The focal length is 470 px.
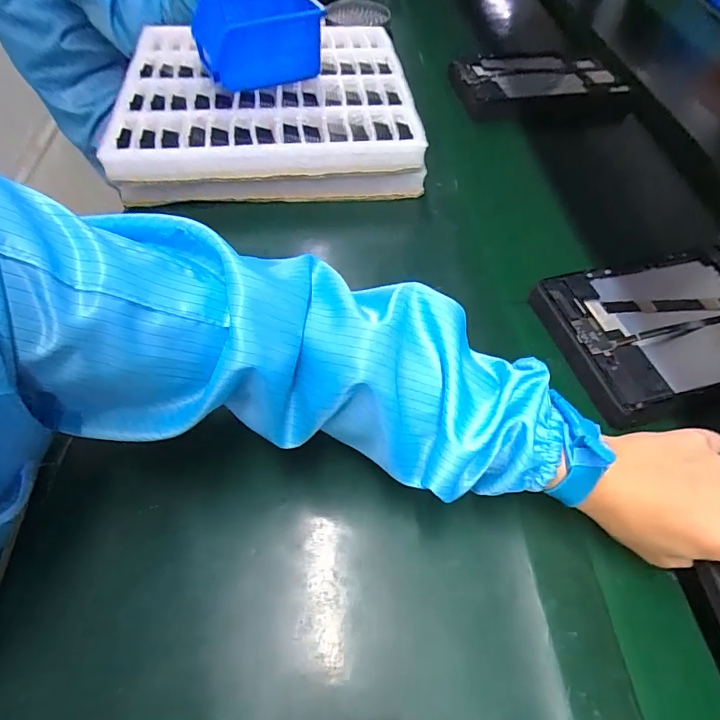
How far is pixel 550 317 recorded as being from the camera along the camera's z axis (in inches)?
16.49

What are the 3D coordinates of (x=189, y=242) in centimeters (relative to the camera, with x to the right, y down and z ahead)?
(-9.1, -6.3, 24.9)

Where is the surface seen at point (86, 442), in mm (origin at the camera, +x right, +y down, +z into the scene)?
(-186, 57, 319)

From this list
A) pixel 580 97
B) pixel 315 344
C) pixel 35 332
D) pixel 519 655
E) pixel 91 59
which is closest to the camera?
pixel 35 332

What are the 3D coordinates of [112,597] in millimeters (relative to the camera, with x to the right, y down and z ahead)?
(-154, 148, 292)

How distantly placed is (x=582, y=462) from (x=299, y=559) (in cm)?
18.9

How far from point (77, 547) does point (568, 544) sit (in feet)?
1.059

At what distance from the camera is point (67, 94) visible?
843 mm

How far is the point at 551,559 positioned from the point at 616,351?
0.185 meters

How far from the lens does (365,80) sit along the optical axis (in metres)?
0.573

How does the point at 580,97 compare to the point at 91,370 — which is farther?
the point at 580,97

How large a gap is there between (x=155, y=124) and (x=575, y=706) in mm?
612

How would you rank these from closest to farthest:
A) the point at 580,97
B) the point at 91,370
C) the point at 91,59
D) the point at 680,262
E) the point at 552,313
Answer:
the point at 91,370 < the point at 552,313 < the point at 680,262 < the point at 580,97 < the point at 91,59

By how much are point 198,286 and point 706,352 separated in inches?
16.45

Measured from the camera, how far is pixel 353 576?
0.307 m

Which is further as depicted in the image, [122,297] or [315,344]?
[315,344]

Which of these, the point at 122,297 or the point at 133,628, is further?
the point at 133,628

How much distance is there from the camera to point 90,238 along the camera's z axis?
212 millimetres

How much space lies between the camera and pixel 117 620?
0.937 feet

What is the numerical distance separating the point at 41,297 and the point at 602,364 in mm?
388

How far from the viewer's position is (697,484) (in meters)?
0.274

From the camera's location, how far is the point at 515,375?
267 mm

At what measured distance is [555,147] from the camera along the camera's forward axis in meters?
0.765
